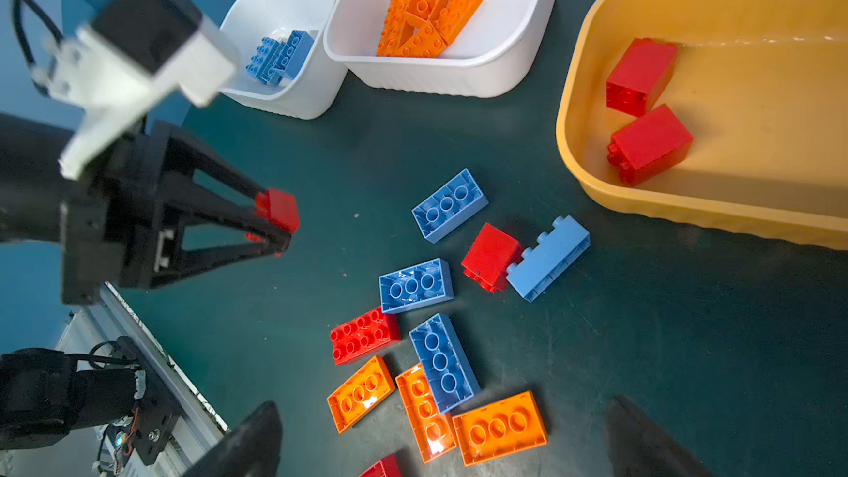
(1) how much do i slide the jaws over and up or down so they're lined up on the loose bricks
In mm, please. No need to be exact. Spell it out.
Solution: Right fifty millimetres / down one hundred thirty-eight millimetres.
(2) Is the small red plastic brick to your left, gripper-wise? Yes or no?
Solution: Yes.
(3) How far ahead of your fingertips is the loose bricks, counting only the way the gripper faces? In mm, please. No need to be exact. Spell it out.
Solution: Ninety-eight millimetres.
